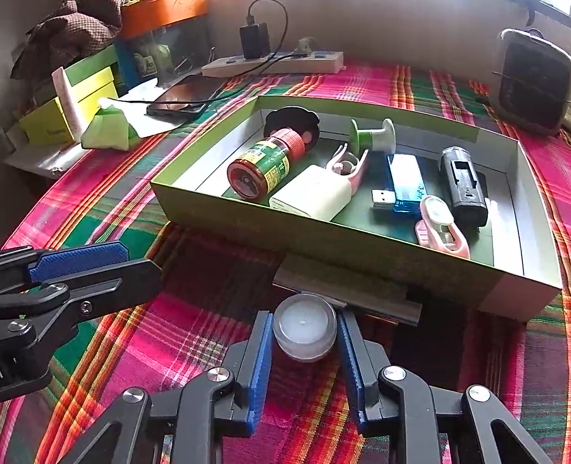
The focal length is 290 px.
- Does the spot at pixel (218, 33) appear deeper in the image than the small white round jar near (304, 332)? (Y/N)
- Y
- Is the spot at pixel (171, 393) located more distant from the camera compared to the phone near (186, 95)? (Y/N)
- N
- Which is farther away in this picture, the power strip near (271, 63) or the blue USB stick near (405, 185)?
- the power strip
- From the camera's point of view, is the flat grey strip near (345, 285) more than 10 inches away? (Y/N)
- N
- Camera-to-shallow green box near (350, 253) range (inches)? Don't use digits.
- five inches
- Compare the pink clipper near (440, 225) with the white charger block near (313, 193): which one is closer to the camera?
- the pink clipper
- Which is the closer of the two, the spot at pixel (366, 95) or the red-lidded bottle near (262, 165)?
- the red-lidded bottle near (262, 165)
